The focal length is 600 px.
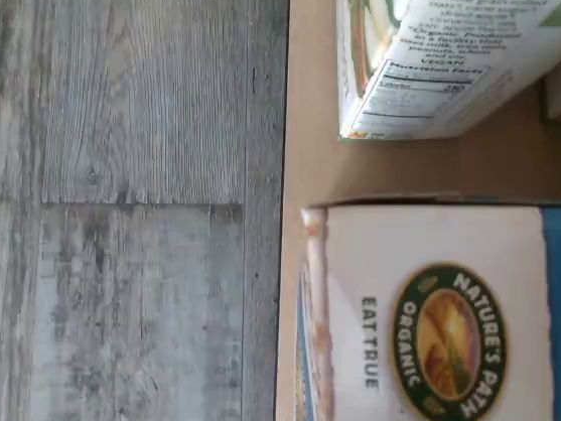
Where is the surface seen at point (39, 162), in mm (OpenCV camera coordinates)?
(-158, -31, 410)

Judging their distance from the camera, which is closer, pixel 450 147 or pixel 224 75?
pixel 450 147

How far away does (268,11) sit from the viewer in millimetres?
419

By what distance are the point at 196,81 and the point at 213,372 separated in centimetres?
19.2

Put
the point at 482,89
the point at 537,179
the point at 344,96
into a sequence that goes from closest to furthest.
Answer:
the point at 482,89 < the point at 344,96 < the point at 537,179

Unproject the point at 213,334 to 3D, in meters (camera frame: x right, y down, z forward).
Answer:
(-0.043, 0.080, 0.393)

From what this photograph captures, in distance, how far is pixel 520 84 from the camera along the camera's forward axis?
227 millimetres

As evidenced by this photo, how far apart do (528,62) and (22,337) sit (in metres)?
0.34

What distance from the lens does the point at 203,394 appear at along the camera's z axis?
0.39m

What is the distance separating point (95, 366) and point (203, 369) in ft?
0.23

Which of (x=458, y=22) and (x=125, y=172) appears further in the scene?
(x=125, y=172)

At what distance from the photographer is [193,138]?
410 millimetres

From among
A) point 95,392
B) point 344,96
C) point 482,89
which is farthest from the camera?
point 95,392

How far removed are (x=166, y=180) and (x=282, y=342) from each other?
0.15m

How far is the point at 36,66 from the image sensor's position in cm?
41.8

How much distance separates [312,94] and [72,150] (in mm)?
176

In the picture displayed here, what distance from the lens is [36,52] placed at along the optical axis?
0.42 meters

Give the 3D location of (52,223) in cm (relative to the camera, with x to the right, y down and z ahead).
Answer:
(-14.8, 0.8, 40.4)

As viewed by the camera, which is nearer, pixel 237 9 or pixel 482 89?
pixel 482 89

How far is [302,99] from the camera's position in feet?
1.08

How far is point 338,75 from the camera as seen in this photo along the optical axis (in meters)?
0.31

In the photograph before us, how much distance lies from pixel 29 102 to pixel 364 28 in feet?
0.91

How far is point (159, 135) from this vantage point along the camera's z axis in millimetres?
410
